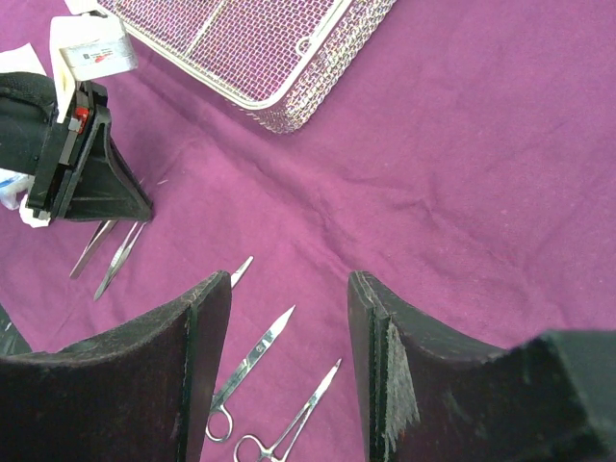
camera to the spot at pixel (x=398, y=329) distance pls 8.4 cm
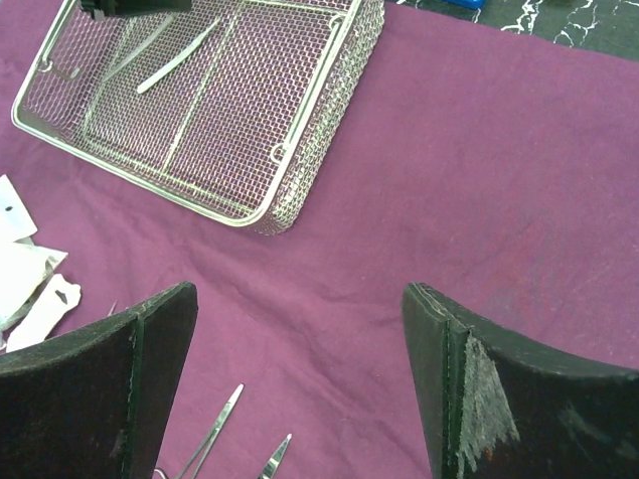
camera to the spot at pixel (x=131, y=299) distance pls 40.1 cm
